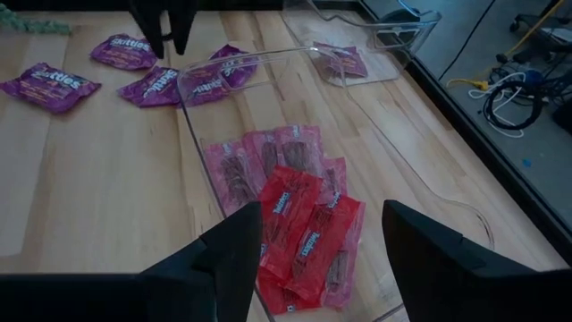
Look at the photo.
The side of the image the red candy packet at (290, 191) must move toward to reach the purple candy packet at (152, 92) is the left.
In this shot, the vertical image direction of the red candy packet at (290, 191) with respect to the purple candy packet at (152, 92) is down.
